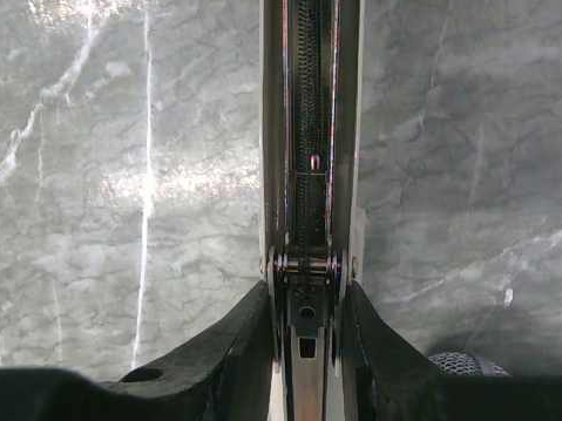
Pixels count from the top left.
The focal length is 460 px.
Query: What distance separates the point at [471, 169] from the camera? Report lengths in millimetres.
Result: 163 mm
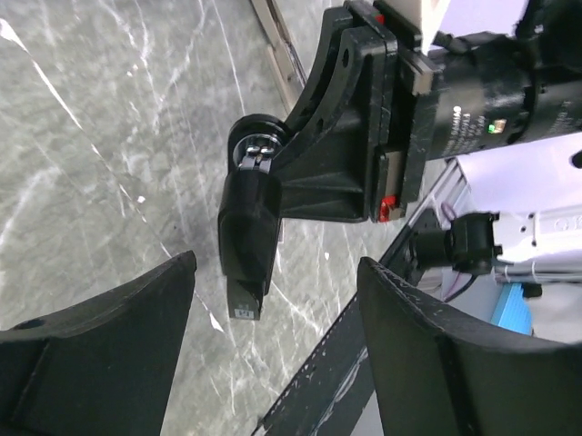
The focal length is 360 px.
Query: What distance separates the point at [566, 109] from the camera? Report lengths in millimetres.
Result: 172 mm
